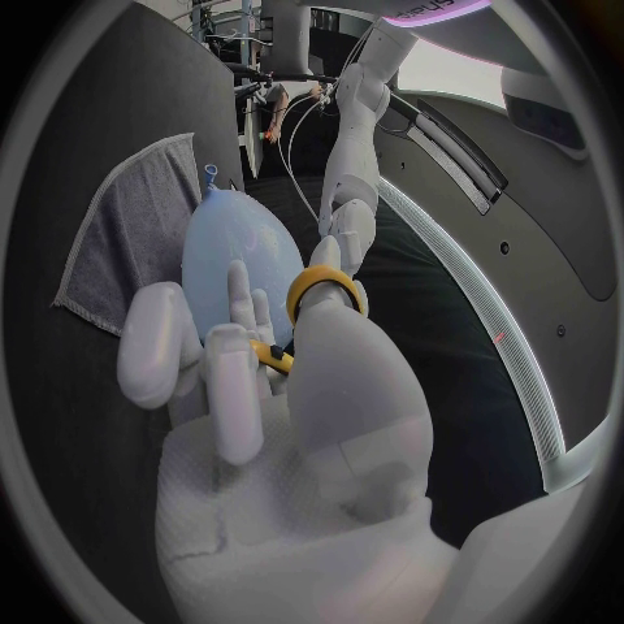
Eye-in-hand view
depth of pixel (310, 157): 233.9cm
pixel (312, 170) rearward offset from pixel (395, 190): 64.1cm
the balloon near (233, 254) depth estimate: 16.1cm
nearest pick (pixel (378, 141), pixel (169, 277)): Pixel (169, 277)
